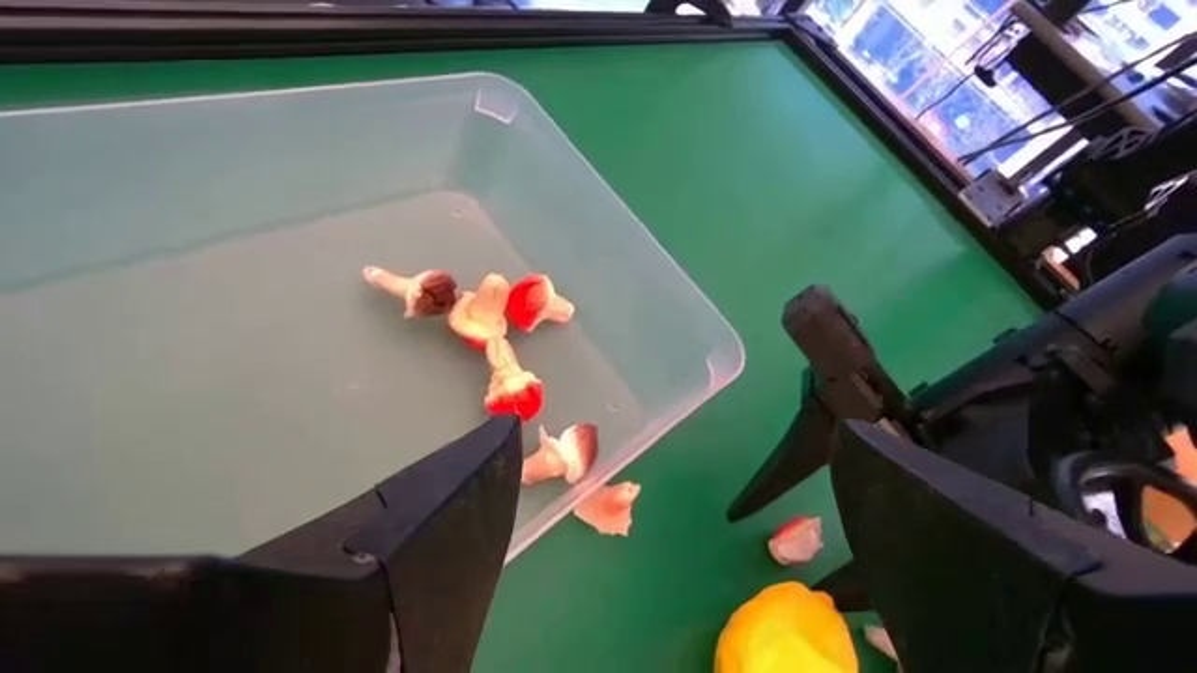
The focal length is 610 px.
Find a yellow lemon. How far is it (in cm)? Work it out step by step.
Location: (782, 636)
Endpoints: (724, 627), (846, 627)
Size in the image = 846 - 724 = 122 px
Physical size: about 4.8 cm
Distance = focal length * physical size / size in the image = 610 * 4.8 / 122 = 24.0 cm
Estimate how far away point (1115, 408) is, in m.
0.196
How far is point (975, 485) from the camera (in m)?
0.075
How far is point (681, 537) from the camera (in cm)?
27.4
